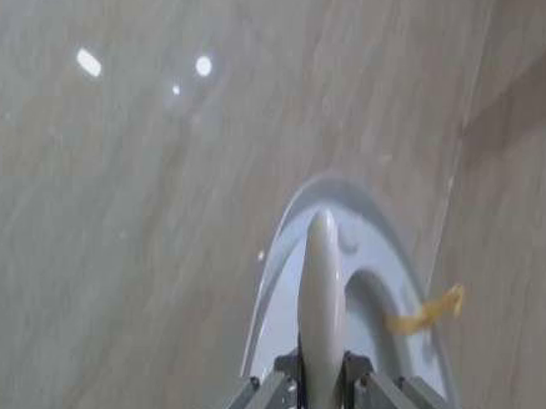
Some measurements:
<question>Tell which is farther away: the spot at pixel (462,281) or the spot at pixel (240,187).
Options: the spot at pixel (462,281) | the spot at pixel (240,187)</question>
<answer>the spot at pixel (462,281)</answer>
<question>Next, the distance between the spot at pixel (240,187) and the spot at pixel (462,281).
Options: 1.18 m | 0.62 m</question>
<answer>0.62 m</answer>
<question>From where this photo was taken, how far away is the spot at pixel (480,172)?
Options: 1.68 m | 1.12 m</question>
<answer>1.12 m</answer>
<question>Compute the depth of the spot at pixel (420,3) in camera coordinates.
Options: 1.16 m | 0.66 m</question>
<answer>1.16 m</answer>
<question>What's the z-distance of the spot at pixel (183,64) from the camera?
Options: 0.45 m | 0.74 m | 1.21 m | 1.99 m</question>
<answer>0.74 m</answer>
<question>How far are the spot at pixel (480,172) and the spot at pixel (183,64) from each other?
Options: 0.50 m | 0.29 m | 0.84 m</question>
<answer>0.84 m</answer>
